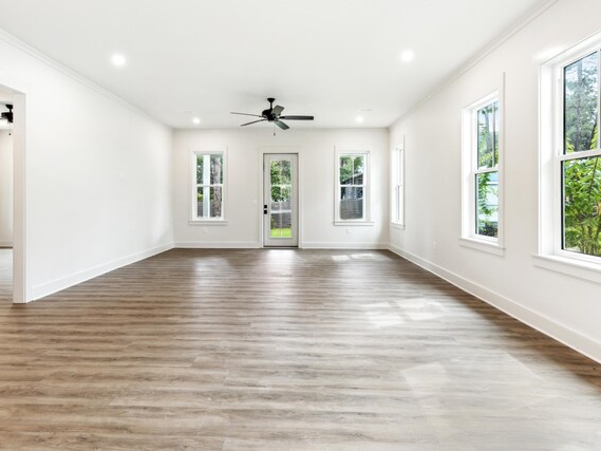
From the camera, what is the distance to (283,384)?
214cm

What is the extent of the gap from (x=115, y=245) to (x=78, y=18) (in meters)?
3.58

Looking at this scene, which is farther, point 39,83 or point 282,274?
point 282,274

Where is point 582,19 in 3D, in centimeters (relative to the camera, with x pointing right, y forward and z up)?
(203, 277, 148)

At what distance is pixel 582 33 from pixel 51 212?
5.44 metres

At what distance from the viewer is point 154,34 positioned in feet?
12.5

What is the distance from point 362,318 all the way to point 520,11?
307 cm

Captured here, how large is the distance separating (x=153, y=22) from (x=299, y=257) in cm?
490

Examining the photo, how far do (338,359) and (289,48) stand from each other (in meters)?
3.36

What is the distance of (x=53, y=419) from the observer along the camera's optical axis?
1750mm

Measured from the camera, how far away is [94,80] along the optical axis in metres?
5.21

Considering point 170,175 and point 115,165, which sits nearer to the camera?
point 115,165

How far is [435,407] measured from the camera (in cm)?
193

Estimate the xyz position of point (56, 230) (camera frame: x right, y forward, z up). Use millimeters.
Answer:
(-3002, 4512, -65)

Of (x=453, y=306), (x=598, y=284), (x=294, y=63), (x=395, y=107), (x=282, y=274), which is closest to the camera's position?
(x=598, y=284)

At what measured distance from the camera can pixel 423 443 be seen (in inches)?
64.3

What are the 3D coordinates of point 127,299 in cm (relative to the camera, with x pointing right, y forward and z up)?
(-193, 411, -82)

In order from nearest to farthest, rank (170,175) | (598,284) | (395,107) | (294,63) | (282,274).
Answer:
1. (598,284)
2. (294,63)
3. (282,274)
4. (395,107)
5. (170,175)

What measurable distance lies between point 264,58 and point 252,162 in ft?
14.5

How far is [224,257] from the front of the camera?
7457 mm

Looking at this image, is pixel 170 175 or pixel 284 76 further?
pixel 170 175

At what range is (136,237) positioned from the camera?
22.6 feet

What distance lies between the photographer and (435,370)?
7.72 ft
